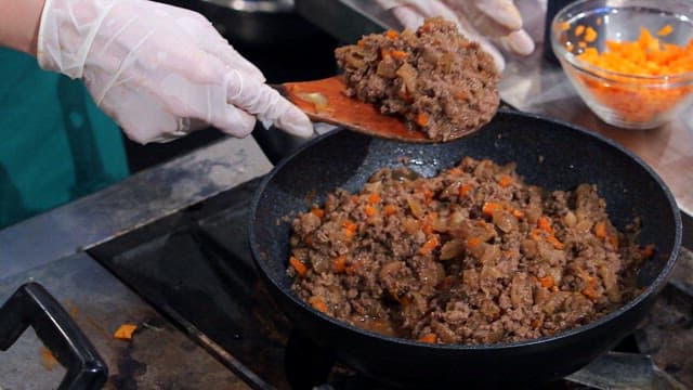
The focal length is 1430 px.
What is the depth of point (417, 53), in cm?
93.8
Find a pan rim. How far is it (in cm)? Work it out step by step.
Location: (486, 346)
Endpoints: (256, 261), (678, 248)
Apparent size = sqrt((678 - 256)^2 + (261 - 248)^2) = 422 px
Actual size ≈ 24.7 cm
Distance = focal length * actual size / apparent size = 1430 * 24.7 / 422 = 83.7 cm
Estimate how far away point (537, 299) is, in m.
0.887
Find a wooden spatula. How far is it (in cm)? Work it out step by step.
Location: (347, 111)
Endpoints: (275, 85), (435, 141)
Apparent size = sqrt((435 - 275)^2 + (141 - 85)^2) = 170 px
Actual size ≈ 11.1 cm
Distance = focal length * actual size / apparent size = 1430 * 11.1 / 170 = 93.4 cm
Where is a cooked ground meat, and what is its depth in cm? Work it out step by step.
Location: (462, 255)
Endpoints: (290, 251), (648, 255)
Apparent size = sqrt((648 - 290)^2 + (255 - 251)^2) = 358 px
Actual size ≈ 23.1 cm
Distance = focal length * actual size / apparent size = 1430 * 23.1 / 358 = 92.3 cm
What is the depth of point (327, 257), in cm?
94.3
